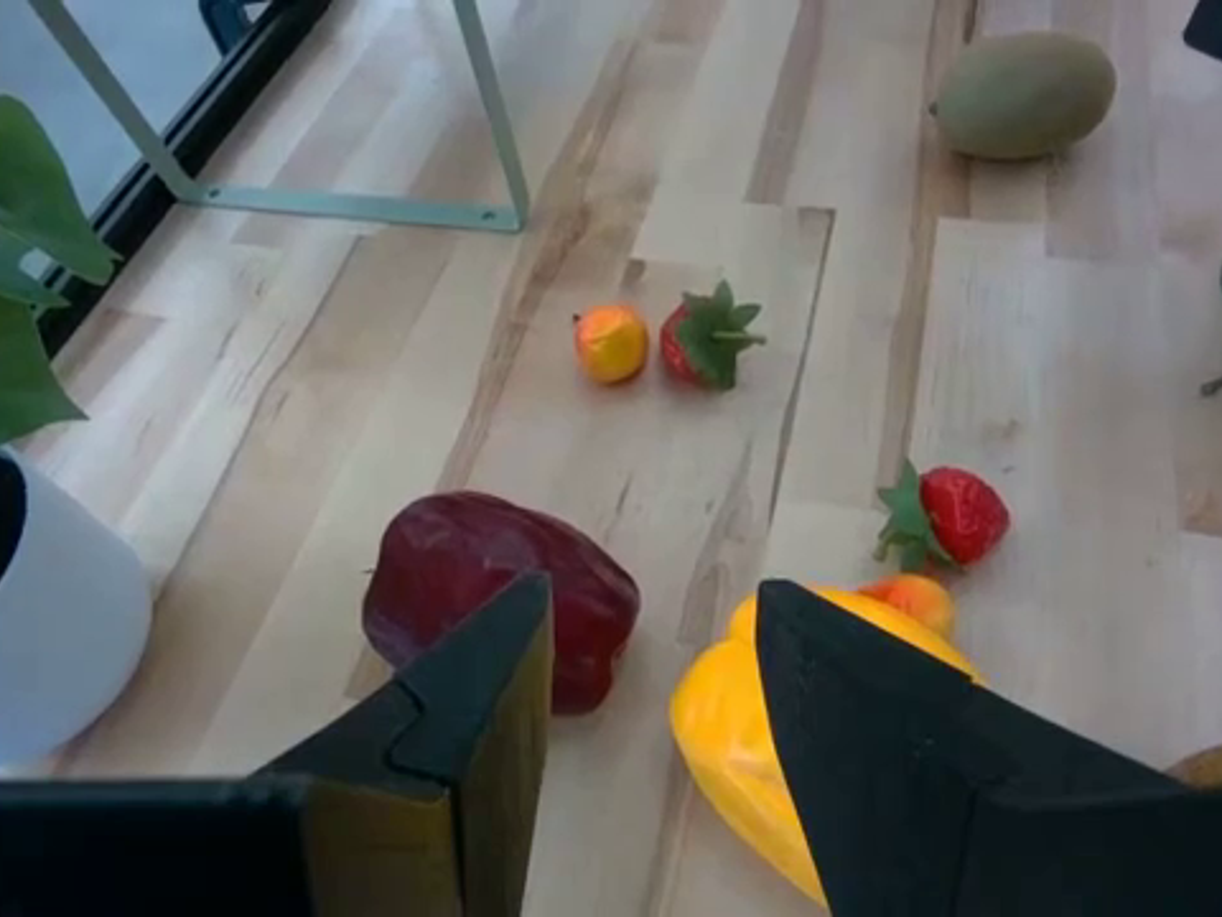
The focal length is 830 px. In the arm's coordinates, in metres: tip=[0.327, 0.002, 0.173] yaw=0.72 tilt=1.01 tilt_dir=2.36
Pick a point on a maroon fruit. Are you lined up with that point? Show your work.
Maroon fruit: pixel (464, 554)
Spot straight below the gripper: (683, 873)
Gap right in the image ≈ -0.056 m
Gap up in the image ≈ 0.076 m
Image right, in the arm's axes = (cos(yaw), sin(yaw)) = (cos(0.72), sin(0.72)) = (0.752, 0.659)
Image up, in the arm's axes = (-sin(yaw), cos(yaw)) = (-0.659, 0.752)
Move = gap right · image right + gap up · image up = -0.056 · (0.752, 0.659) + 0.076 · (-0.659, 0.752) = (-0.092, 0.020) m
Goal = tip + move = (0.327, 0.002) + (-0.092, 0.020) = (0.235, 0.022) m
Distance to move = √((-0.092)² + 0.020²) = 0.094 m
Lined up (within 0.02 m)? 0.094 ≥ 0.02, so no
